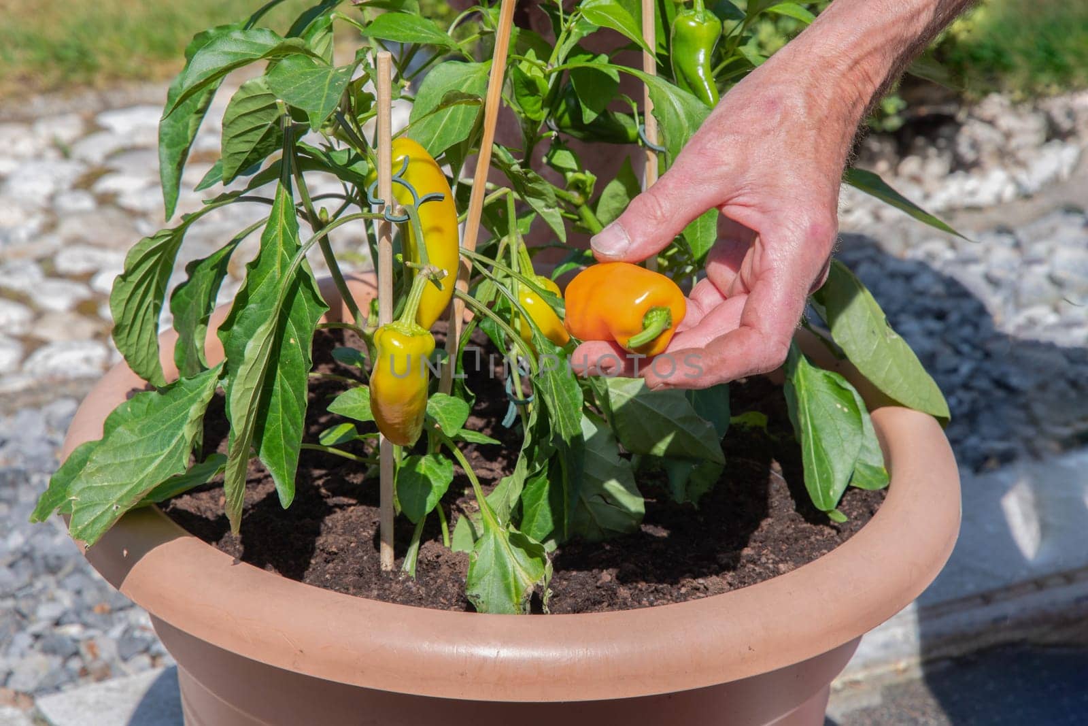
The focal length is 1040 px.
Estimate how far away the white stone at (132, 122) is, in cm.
338.9
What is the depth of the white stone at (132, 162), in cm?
314.1
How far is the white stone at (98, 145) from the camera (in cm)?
321.7
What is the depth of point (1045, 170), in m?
3.111
